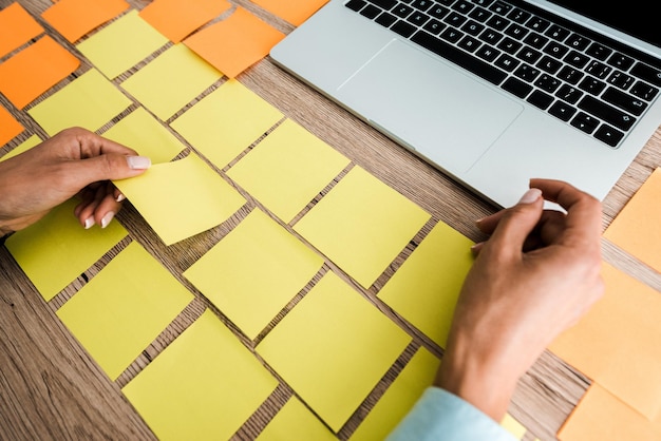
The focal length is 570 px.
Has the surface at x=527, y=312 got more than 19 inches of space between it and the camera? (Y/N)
N
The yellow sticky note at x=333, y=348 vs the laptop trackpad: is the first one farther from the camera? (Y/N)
N
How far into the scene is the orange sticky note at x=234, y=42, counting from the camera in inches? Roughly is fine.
~19 inches
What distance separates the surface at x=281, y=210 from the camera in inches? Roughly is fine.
~15 inches
